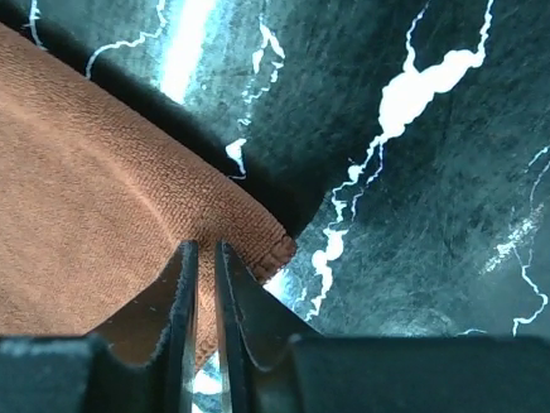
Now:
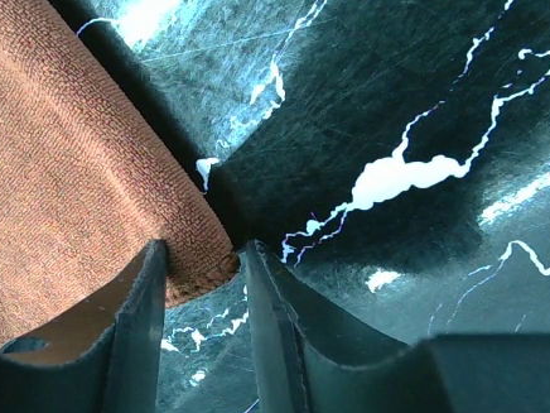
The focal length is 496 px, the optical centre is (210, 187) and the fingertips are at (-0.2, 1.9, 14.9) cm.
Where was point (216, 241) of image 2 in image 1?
[264, 229]
